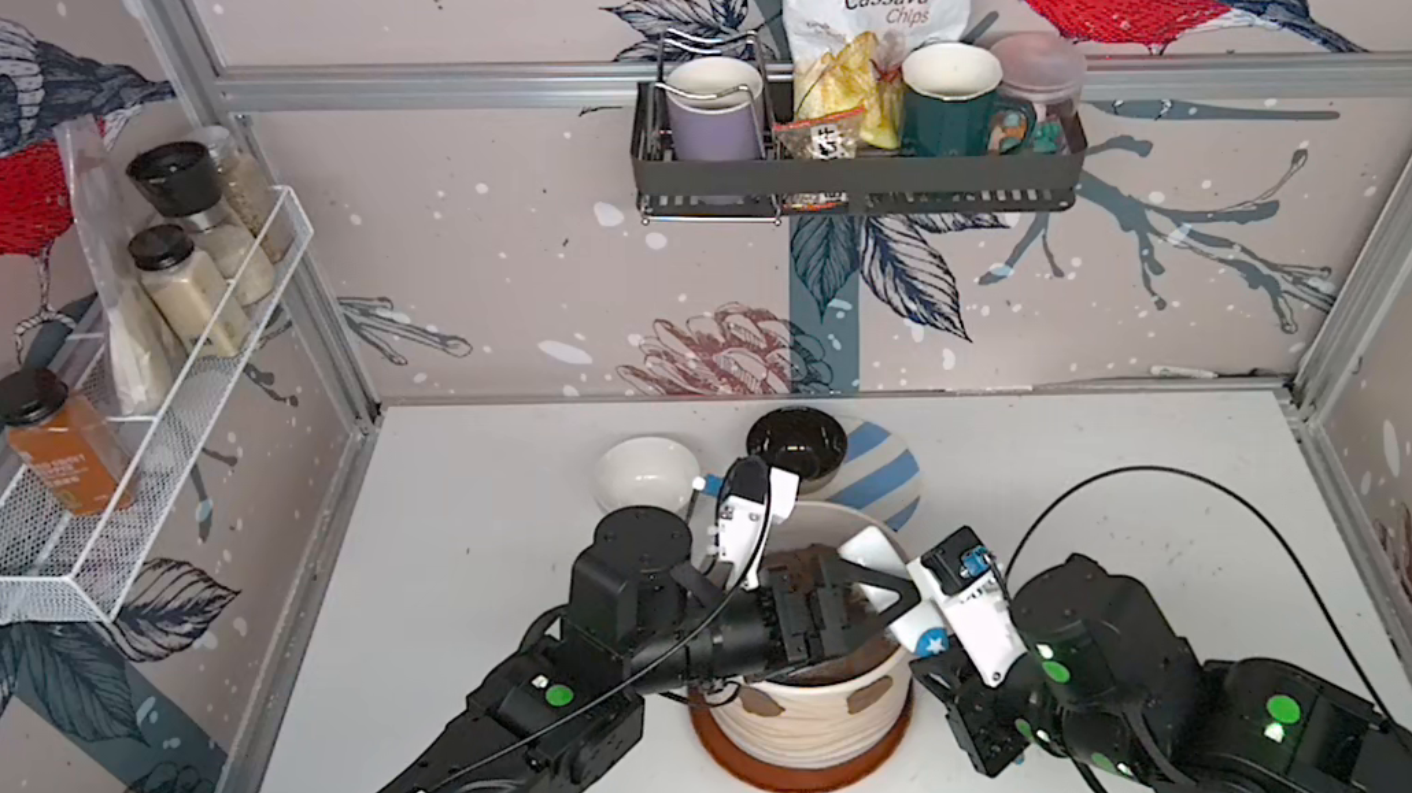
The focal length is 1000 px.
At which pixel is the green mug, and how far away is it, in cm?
(947, 108), 83.3 cm
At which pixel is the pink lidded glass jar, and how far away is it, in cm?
(1054, 89), 85.1 cm
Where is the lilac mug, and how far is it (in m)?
(714, 106), 0.817 m
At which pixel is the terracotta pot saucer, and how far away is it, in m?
(757, 774), 0.901 m
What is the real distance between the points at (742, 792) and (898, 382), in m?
0.575
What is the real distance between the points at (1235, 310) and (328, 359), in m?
1.107
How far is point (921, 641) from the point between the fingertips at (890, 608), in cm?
3.1
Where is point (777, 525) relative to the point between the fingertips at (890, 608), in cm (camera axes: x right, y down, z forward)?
-7.8, -5.8, -0.2
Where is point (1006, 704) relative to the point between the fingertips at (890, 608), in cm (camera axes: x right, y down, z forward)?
6.1, 4.6, -9.1
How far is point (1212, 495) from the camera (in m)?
0.597
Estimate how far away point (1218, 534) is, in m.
1.103
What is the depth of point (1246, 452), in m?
1.186
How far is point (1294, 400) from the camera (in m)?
1.264
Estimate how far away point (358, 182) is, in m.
1.070
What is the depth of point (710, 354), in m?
1.239
